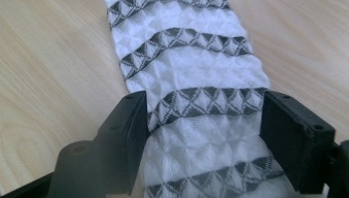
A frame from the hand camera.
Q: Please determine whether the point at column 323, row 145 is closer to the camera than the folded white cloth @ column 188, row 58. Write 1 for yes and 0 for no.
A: 1
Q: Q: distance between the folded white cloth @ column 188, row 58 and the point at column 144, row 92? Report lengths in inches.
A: 1.0 inches
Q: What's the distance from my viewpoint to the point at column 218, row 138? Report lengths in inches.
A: 3.3 inches
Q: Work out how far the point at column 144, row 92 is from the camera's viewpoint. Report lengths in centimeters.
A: 8.4 centimeters
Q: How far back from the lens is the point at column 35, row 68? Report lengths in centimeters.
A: 14.7 centimeters
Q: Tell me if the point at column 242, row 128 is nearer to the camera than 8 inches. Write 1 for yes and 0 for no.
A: 1
